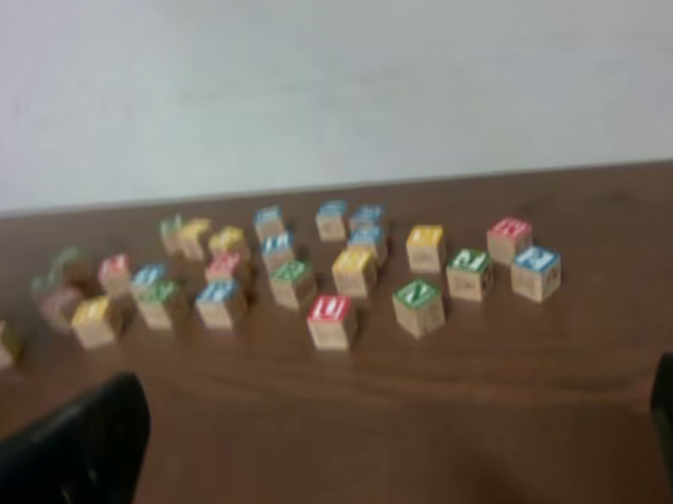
> Estimate the yellow-faced cube at (425, 244)'s real width, not how big it looks in the image.
Approx. 35 mm
> What's the straight distance from the yellow-faced cube at (425, 244) over to the green block at (417, 291)?
Approx. 68 mm
